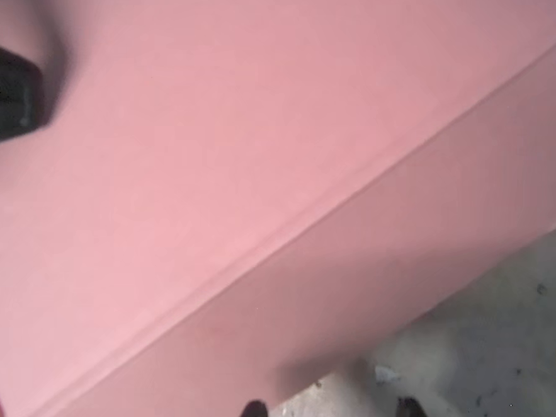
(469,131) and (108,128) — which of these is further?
(108,128)

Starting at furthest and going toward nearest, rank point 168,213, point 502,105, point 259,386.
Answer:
point 259,386, point 168,213, point 502,105

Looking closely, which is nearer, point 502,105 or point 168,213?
point 502,105

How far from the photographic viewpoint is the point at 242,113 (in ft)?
0.276

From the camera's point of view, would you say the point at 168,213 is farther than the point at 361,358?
No

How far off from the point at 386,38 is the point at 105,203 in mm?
65

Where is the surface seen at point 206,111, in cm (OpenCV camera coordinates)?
(-1.4, -1.8, 8.7)

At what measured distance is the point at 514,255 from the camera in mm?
101

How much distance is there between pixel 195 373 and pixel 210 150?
46 millimetres

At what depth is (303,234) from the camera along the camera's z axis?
79 millimetres

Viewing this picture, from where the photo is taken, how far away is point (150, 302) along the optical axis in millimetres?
88

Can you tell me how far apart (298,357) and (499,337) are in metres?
0.050

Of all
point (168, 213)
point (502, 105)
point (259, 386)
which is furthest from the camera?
point (259, 386)

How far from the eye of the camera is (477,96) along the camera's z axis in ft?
0.217

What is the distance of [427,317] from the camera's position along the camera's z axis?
11.0 cm

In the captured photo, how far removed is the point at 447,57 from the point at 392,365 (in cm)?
7.8

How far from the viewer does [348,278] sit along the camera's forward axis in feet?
0.293

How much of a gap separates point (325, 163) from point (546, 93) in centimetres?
4.0

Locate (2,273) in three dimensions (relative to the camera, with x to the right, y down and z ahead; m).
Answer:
(-0.061, 0.013, 0.105)

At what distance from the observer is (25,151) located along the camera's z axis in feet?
0.343

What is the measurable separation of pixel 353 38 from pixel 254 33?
0.021m

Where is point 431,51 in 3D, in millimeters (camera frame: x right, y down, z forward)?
(27, -25, 69)

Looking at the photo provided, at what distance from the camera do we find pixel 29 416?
98 mm
